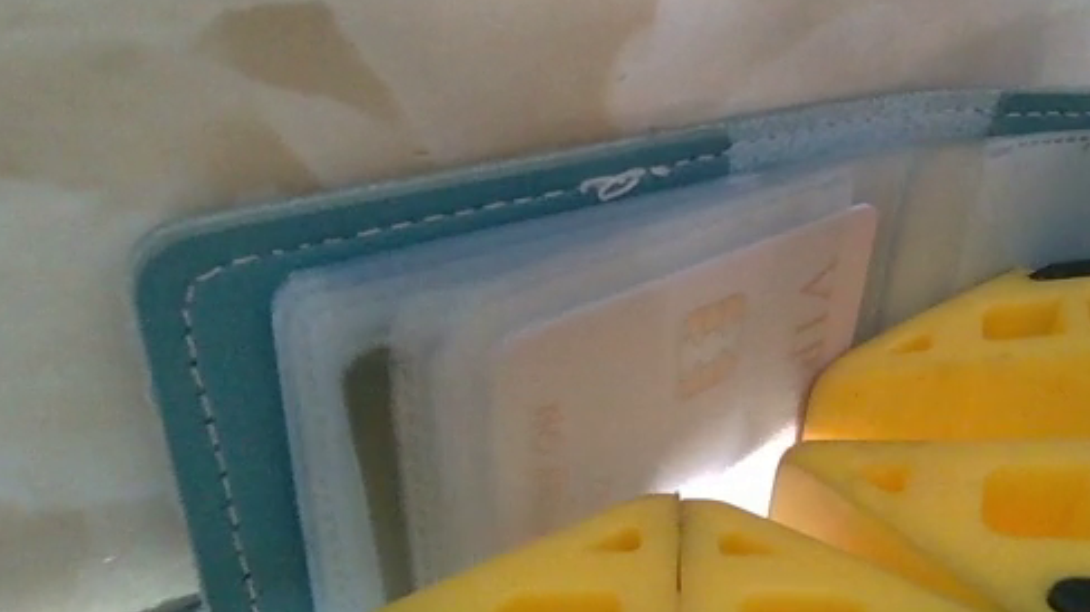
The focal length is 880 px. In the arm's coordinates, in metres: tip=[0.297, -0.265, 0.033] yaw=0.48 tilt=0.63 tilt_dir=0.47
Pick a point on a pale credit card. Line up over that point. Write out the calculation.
Pale credit card: at (689, 349)
Spot straight below the gripper: (643, 502)
Gap right in the image ≈ 0.006 m
Gap up in the image ≈ 0.018 m
Image right, in the arm's axes = (cos(yaw), sin(yaw)) = (cos(0.48), sin(0.48)) = (0.887, 0.462)
Image up, in the arm's axes = (-sin(yaw), cos(yaw)) = (-0.462, 0.887)
Move = gap right × image right + gap up × image up = 0.006 × (0.887, 0.462) + 0.018 × (-0.462, 0.887) = (-0.003, 0.019) m
Goal = tip + move = (0.297, -0.265) + (-0.003, 0.019) = (0.294, -0.246) m
Length of the move = √((-0.003)² + 0.019²) = 0.019 m
Lined up already (within 0.02 m)? 0.019 < 0.02, so yes
